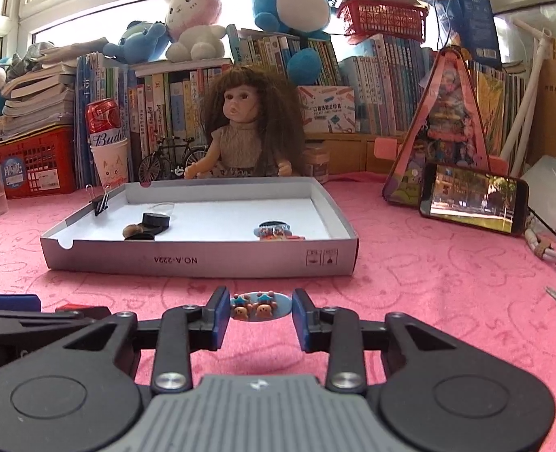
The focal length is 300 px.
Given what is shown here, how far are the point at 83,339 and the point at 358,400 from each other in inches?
2.82

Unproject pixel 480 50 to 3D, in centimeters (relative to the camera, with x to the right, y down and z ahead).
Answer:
(50.1, -42.0, 51.7)

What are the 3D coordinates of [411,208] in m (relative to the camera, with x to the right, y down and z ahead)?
(0.204, -0.025, 0.430)

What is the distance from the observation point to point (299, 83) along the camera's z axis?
0.565 metres

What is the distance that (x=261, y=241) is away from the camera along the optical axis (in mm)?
240

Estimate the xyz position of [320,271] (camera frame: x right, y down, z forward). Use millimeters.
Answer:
(37, 39, 254)

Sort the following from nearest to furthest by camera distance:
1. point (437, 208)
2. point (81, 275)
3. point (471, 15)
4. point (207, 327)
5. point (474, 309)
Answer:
point (207, 327), point (474, 309), point (81, 275), point (437, 208), point (471, 15)

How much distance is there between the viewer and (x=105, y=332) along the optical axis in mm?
75

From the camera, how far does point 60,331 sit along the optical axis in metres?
0.096

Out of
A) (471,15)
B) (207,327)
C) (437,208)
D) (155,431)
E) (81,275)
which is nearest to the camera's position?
(155,431)

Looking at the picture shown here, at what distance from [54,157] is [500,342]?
2.554 feet

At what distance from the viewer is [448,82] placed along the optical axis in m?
0.353

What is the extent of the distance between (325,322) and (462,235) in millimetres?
325

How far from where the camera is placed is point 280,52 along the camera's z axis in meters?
0.582

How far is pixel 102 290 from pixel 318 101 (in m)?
0.514

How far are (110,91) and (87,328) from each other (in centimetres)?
63.6

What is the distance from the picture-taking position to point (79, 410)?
0.040 meters

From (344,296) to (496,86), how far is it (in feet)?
2.185

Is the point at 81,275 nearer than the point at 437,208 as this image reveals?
Yes

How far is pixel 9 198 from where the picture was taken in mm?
529

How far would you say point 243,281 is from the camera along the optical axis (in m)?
0.249

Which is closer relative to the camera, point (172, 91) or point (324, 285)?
point (324, 285)

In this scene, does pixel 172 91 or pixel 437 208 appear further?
pixel 172 91
